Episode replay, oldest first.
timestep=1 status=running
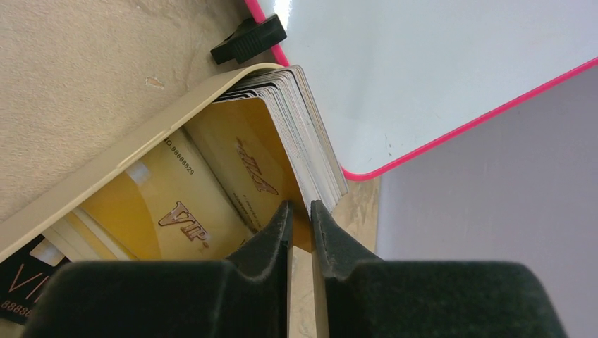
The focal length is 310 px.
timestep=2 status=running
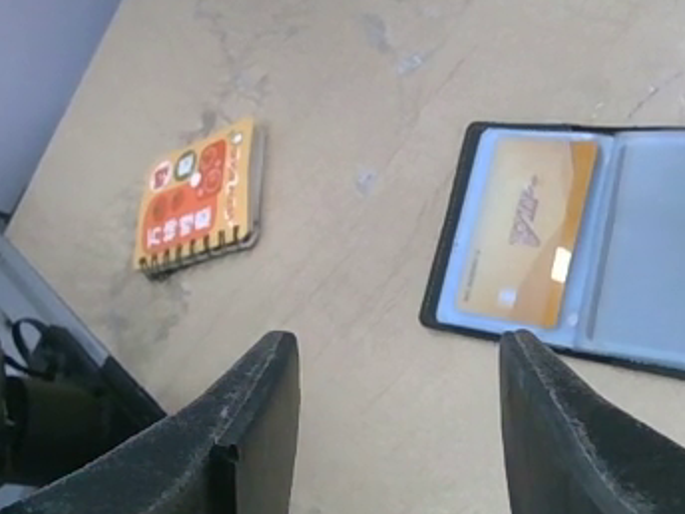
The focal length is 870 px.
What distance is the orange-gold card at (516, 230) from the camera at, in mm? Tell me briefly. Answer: It's about 389 millimeters away.
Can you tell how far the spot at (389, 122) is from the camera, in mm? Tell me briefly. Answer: 473 millimeters or so.
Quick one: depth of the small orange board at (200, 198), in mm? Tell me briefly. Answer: Roughly 545 millimeters.
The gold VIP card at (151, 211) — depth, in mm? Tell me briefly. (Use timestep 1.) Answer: Its depth is about 146 millimeters.
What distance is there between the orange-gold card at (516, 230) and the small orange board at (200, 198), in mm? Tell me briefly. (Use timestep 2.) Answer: Somewhere around 229 millimeters.
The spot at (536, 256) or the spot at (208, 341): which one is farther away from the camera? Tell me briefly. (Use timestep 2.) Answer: I think the spot at (208, 341).
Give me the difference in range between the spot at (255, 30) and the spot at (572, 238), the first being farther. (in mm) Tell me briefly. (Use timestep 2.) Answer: 205 millimeters, approximately.
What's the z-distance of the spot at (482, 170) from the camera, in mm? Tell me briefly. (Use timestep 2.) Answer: The depth is 410 millimeters.
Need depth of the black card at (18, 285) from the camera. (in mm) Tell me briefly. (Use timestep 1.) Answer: It's roughly 117 millimeters from the lens.
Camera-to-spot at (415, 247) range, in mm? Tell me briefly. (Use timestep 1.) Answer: Depth: 358 millimeters.
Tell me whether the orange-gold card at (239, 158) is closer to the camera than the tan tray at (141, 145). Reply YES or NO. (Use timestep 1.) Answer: NO
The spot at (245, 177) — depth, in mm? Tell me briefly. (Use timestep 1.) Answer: Depth: 159 millimeters.
